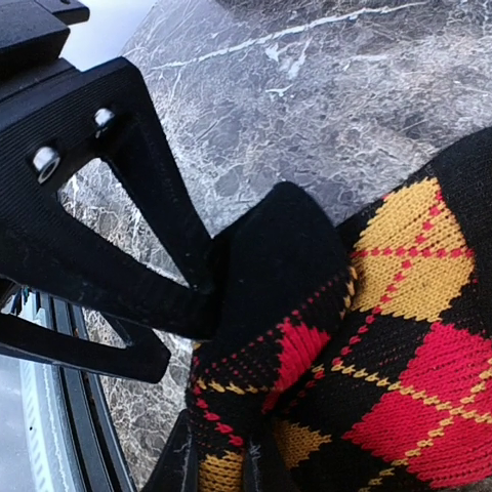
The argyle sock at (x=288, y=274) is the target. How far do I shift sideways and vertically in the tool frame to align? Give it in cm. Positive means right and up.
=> [+1.6, +4.7]
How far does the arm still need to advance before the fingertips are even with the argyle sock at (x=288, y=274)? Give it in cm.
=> 0.7
